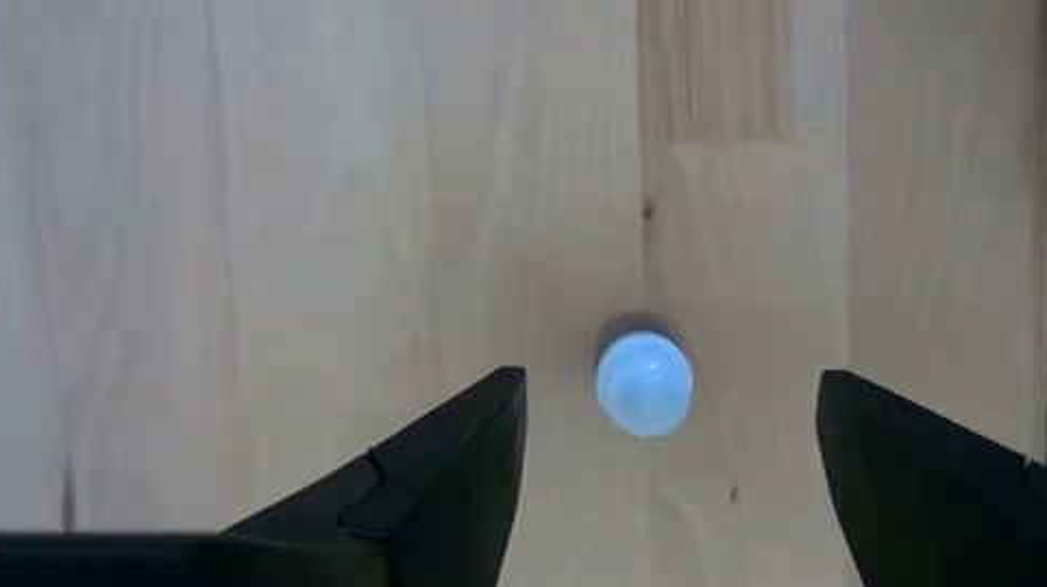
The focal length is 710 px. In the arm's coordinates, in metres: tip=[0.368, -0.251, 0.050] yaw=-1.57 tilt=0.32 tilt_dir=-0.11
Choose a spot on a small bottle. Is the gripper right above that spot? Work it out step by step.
Small bottle: pixel (645, 379)
Spot straight below the gripper: (660, 382)
Gap right in the image ≈ -0.002 m
Gap up in the image ≈ 0.000 m
Image right, in the arm's axes = (cos(yaw), sin(yaw)) = (cos(-1.57), sin(-1.57)) = (0.001, -1.000)
Image up, in the arm's axes = (-sin(yaw), cos(yaw)) = (1.000, 0.001)
Move = gap right · image right + gap up · image up = -0.002 · (0.001, -1.000) + 0.000 · (1.000, 0.001) = (0.000, 0.002) m
New position = tip + move = (0.368, -0.251) + (0.000, 0.002) = (0.368, -0.249) m
Length of the move = √(0.000² + 0.002²) = 0.002 m
Lined up (within 0.02 m)? 0.002 < 0.02, so yes
